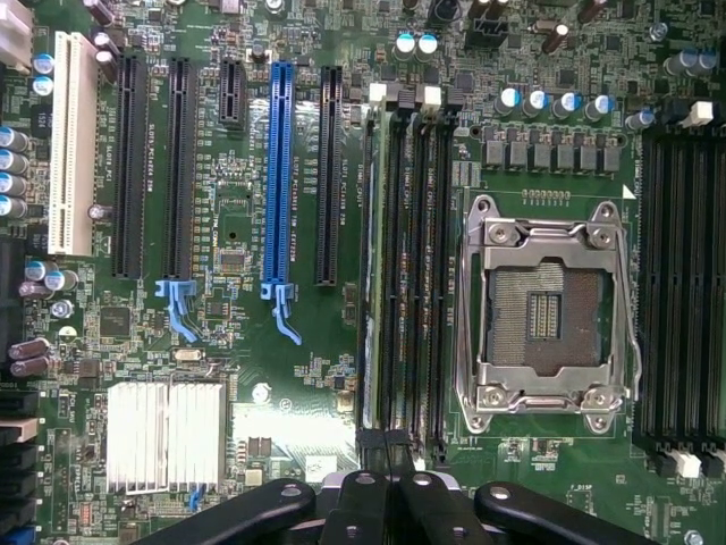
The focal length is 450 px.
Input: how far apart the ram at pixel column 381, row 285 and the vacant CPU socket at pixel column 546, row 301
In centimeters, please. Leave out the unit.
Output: 7.3
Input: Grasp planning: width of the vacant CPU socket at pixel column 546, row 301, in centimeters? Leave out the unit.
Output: 4.9
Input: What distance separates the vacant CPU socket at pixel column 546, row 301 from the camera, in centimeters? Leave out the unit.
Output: 19.6
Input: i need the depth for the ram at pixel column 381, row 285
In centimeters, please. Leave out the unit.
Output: 19.3
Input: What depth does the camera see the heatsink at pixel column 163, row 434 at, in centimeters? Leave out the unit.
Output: 18.0
